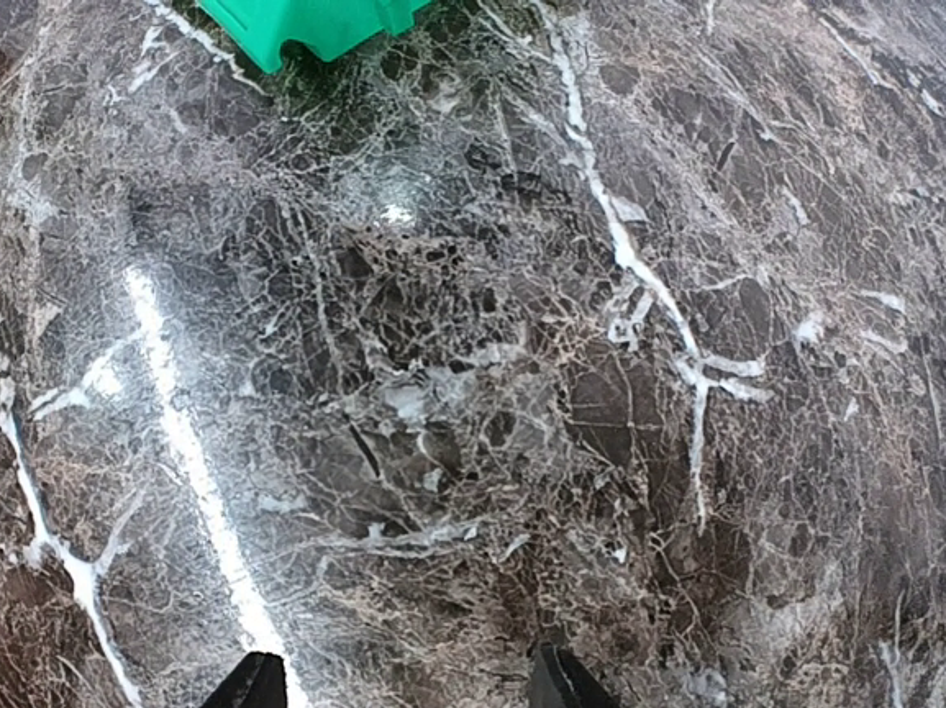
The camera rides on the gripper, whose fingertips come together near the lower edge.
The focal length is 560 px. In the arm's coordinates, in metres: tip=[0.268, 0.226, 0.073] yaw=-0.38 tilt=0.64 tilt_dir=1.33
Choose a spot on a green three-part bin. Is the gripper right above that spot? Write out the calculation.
Green three-part bin: pixel (328, 25)
Where the gripper would land: (431, 614)
Gap right in the image ≈ -0.032 m
Gap up in the image ≈ 0.196 m
Image right, in the arm's axes = (cos(yaw), sin(yaw)) = (cos(-0.38), sin(-0.38)) = (0.929, -0.371)
Image up, in the arm's axes = (-sin(yaw), cos(yaw)) = (0.371, 0.929)
Move = gap right * image right + gap up * image up = -0.032 * (0.929, -0.371) + 0.196 * (0.371, 0.929) = (0.043, 0.194) m
Target = tip + move = (0.268, 0.226) + (0.043, 0.194) = (0.311, 0.420) m
Length of the move = sqrt(0.043^2 + 0.194^2) = 0.199 m
Lined up (within 0.02 m)? 0.199 >= 0.02, so no
